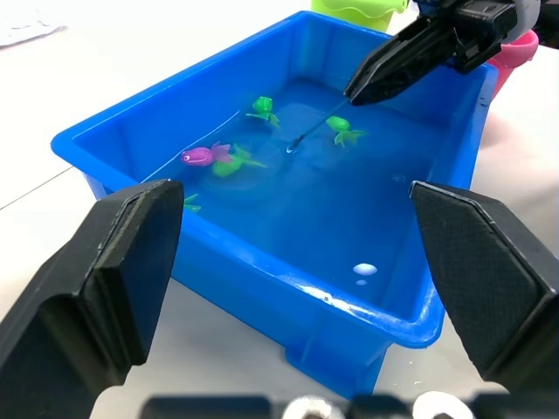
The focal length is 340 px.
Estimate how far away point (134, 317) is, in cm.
6.4
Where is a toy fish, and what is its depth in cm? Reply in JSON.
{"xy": [222, 169], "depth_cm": 25.6}
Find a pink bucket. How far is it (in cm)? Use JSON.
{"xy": [517, 52], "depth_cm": 30.3}
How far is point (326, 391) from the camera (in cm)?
16.8
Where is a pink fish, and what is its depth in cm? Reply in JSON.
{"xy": [201, 156], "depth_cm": 25.4}
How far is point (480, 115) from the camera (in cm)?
23.3
